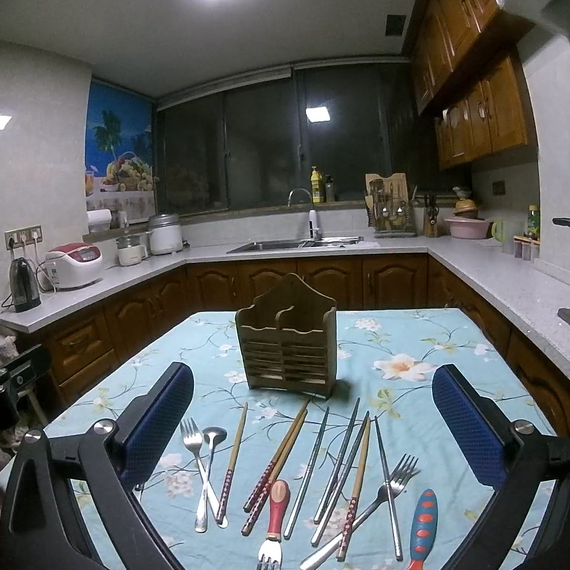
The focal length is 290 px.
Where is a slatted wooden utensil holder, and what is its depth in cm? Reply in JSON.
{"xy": [287, 331], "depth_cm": 42.4}
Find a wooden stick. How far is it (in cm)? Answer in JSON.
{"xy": [239, 429], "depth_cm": 36.9}
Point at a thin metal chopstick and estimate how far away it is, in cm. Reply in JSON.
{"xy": [385, 468], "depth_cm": 28.2}
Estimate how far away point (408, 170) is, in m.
1.990
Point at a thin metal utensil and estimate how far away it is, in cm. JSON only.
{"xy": [319, 438], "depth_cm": 34.8}
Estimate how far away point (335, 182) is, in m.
2.116
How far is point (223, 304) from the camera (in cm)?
173.4
